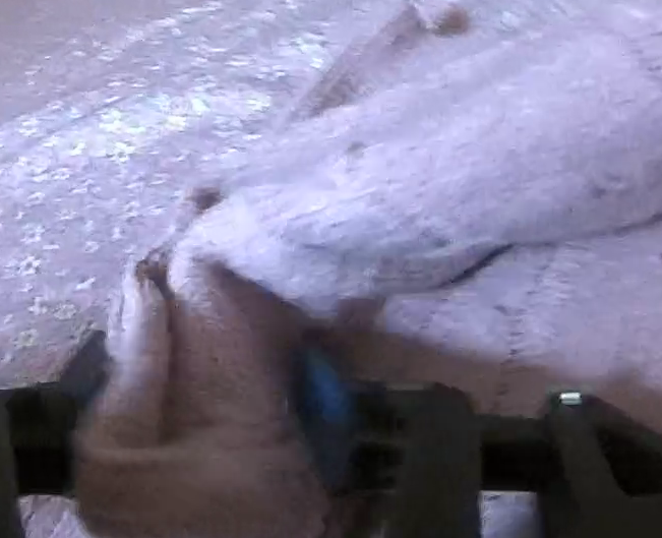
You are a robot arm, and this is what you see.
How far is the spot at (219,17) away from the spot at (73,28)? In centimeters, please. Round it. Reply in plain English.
A straight line from the spot at (219,17) to the spot at (73,28) would be 13 centimeters long.
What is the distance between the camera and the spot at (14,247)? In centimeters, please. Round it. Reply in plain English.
From the viewpoint of this photo, the spot at (14,247) is 32 centimeters away.
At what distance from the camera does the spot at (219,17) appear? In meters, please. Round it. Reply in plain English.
The spot at (219,17) has a depth from the camera of 0.39 meters.
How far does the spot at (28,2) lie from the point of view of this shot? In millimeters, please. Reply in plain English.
The spot at (28,2) lies at roughly 543 millimeters from the camera.
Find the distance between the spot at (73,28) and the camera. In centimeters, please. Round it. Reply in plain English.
The depth of the spot at (73,28) is 46 centimeters.
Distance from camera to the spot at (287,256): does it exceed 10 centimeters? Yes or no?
Yes.
